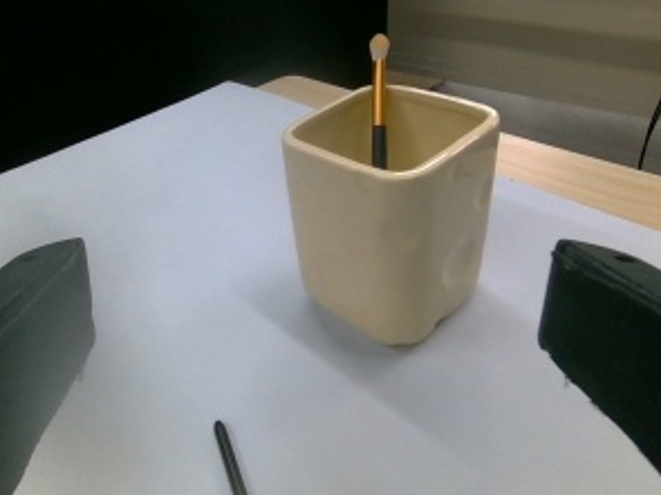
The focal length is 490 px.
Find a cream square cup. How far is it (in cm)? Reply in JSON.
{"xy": [388, 225], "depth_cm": 20.5}
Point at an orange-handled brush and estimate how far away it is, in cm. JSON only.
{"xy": [377, 95], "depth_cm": 26.2}
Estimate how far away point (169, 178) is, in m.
0.451
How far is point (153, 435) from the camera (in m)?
0.238
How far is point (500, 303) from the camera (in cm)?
27.3
